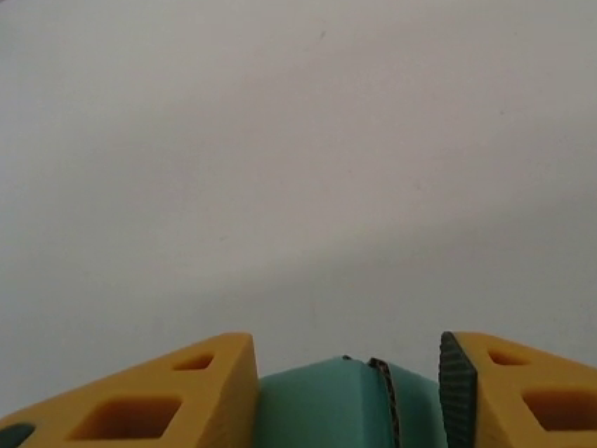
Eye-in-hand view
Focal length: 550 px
(1) How far should the hand move laterally to line up with the teal box seen at (x=326, y=430)? (Unit: centimeters) Leave out the unit. Positive means right.
Solution: -0.5
